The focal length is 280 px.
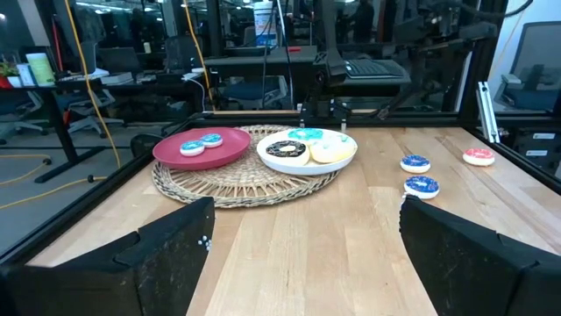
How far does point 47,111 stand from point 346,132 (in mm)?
2599

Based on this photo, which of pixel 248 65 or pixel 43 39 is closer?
pixel 248 65

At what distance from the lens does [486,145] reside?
0.610m

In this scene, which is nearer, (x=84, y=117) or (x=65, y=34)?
(x=65, y=34)

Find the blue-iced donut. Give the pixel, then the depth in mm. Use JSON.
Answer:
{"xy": [306, 136], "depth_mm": 582}

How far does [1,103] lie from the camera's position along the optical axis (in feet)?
10.107

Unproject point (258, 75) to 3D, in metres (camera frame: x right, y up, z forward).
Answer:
(-0.094, 0.320, 1.059)

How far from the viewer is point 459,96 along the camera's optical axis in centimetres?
72.5

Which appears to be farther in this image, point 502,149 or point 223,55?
point 223,55

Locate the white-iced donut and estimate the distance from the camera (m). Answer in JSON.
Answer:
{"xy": [330, 150], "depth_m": 0.505}

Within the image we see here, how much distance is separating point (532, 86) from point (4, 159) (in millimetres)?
5397

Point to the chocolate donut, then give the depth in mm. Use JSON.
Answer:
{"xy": [285, 150], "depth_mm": 528}

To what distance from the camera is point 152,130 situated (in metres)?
3.221

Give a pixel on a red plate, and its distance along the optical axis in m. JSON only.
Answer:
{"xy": [230, 154], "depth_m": 0.579}

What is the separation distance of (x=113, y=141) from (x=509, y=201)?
331.1 cm

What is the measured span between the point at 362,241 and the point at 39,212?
2.230 metres

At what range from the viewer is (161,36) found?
317.2cm

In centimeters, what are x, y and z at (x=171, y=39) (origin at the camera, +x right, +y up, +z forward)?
(-107.1, 115.6, 269.8)

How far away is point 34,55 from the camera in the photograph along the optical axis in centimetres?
187.2

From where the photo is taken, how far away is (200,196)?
45.4 cm

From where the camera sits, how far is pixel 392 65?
1.182 metres
